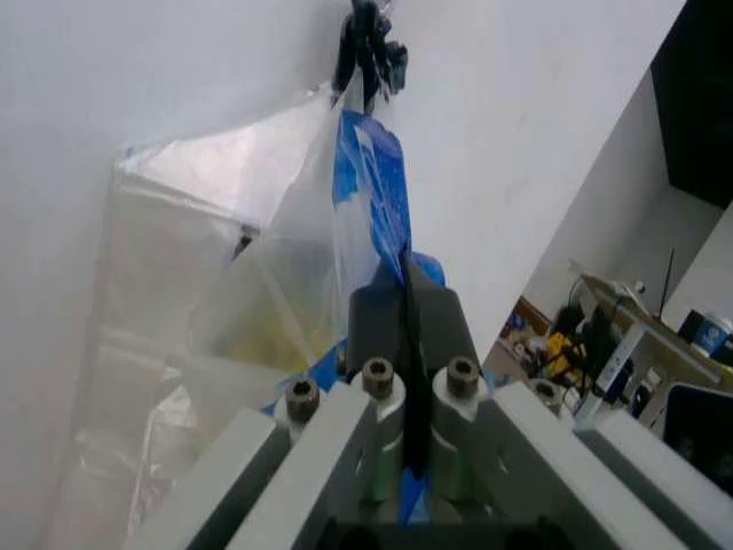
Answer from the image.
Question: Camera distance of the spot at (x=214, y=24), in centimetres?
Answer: 25.5

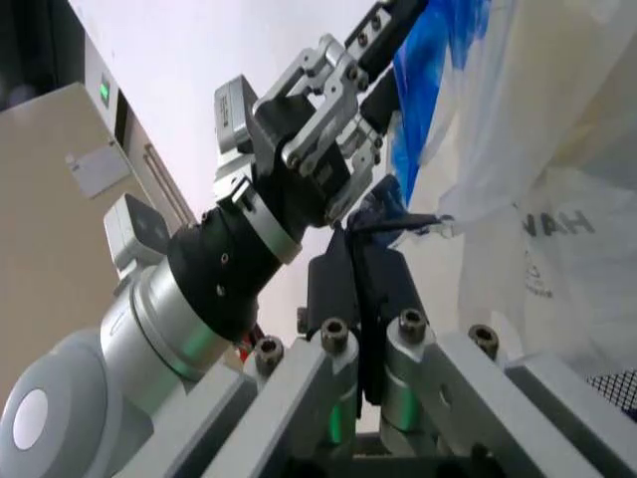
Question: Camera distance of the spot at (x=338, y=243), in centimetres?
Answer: 13.0

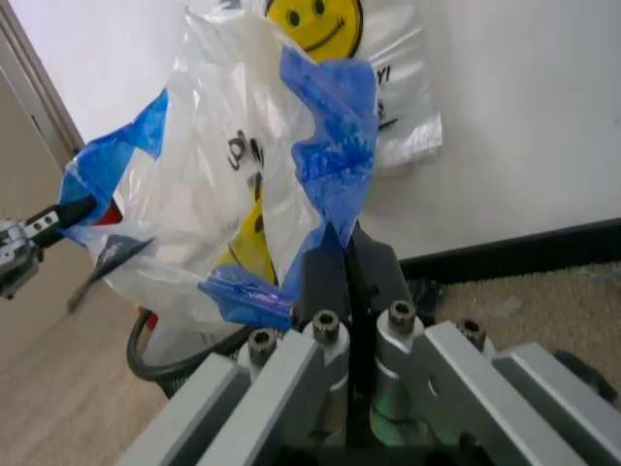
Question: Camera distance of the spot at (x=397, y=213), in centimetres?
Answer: 55.0

